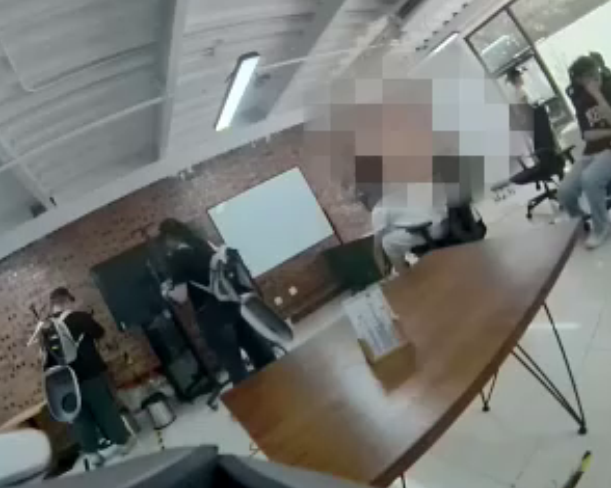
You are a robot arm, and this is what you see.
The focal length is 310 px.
Does pixel (75, 131) appear deeper in the image than pixel (248, 119)?
A: Yes B: No
Answer: B
Does pixel (94, 92) appear deeper in the image than pixel (368, 248)?
A: Yes B: No
Answer: B
Does pixel (65, 231) appear deeper in the image than pixel (312, 312)?
A: Yes B: No
Answer: B
Tell me how far into the scene pixel (161, 9) sits, measured from the camera.
A: 1.02 metres B: 4.01 metres C: 2.02 metres
Answer: C
how far between pixel (161, 9) and pixel (75, 131)
A: 4.74 metres B: 0.63 metres C: 1.24 metres D: 2.42 metres
Answer: C
